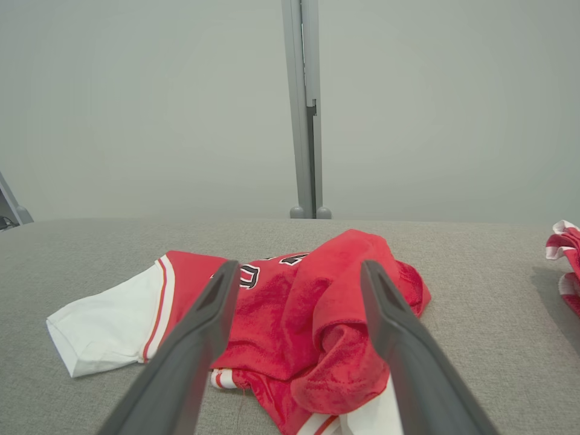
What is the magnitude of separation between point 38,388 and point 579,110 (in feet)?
3.021

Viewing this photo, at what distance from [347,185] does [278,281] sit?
56.1 centimetres

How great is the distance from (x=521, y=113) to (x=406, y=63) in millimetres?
256

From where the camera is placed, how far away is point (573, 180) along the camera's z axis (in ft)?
2.080

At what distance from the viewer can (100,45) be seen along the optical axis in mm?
728

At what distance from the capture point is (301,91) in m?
0.691

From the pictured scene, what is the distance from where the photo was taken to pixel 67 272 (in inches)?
14.89

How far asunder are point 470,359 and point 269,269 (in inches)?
6.95

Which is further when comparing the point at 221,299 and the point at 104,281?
the point at 104,281

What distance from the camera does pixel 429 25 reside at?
57.9cm

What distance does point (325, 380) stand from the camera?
152mm

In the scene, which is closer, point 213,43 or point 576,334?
point 576,334

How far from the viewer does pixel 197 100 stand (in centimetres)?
74.5

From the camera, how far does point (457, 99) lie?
24.50 inches

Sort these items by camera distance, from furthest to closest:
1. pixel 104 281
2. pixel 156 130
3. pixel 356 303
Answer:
pixel 156 130, pixel 104 281, pixel 356 303

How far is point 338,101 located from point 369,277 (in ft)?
2.139

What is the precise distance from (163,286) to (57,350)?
106 mm

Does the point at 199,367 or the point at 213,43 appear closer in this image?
the point at 199,367

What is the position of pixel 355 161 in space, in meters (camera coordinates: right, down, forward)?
(0.157, -0.134, 0.730)

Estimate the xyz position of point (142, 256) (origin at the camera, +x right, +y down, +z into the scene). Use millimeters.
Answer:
(-197, 53, 398)

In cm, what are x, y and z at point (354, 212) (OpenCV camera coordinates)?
(17.1, -1.2, 79.2)

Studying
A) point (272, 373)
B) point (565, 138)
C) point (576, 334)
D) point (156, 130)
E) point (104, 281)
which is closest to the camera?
point (272, 373)

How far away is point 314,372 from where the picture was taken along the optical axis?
15.4 centimetres
